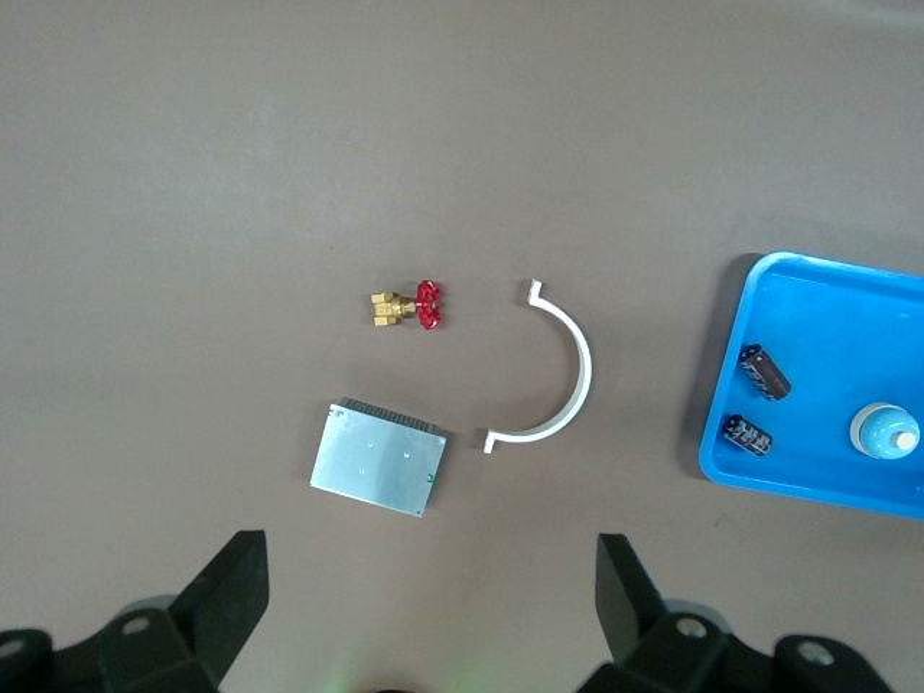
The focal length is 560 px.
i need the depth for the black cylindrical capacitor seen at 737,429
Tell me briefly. The camera is 62.0 centimetres from the black cylindrical capacitor seen at 737,429.
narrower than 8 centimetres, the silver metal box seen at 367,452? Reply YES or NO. NO.
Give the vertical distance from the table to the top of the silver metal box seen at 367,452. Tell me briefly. It reaches 3.6 centimetres.
